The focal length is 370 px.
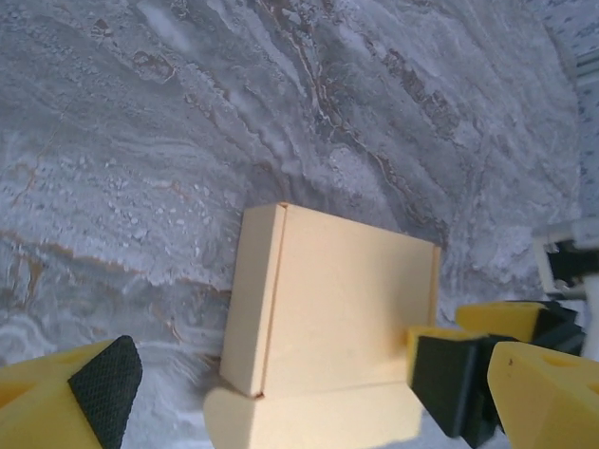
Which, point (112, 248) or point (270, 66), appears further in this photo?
point (270, 66)

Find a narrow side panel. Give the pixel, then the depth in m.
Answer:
(253, 299), 0.205 m

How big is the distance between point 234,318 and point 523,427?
0.17 meters

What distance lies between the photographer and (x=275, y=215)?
0.20m

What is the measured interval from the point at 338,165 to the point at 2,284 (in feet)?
0.70

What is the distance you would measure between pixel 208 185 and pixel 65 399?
0.16 m

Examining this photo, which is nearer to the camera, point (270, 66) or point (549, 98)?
point (270, 66)

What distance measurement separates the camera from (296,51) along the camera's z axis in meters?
0.27

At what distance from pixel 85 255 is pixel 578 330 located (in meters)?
0.27

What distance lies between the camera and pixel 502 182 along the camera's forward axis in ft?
1.46

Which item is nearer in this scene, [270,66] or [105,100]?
[105,100]

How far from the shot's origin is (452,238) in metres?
0.37

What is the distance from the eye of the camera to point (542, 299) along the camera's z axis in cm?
49.3

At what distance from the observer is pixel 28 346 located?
0.17 metres

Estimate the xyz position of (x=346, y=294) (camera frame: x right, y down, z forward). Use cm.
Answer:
(2.8, 4.3, 22.6)

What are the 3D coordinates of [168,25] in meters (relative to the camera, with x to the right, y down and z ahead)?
(-0.076, -0.115, 0.214)

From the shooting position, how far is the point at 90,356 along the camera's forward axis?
0.08 m

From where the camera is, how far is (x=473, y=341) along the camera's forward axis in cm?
19.8
